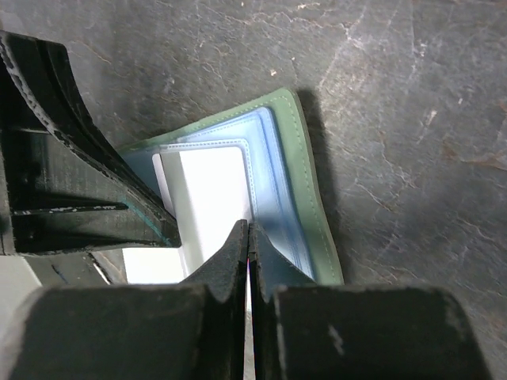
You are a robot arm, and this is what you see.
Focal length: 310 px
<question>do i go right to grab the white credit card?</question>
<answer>no</answer>
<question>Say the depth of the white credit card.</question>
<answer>16.2 cm</answer>
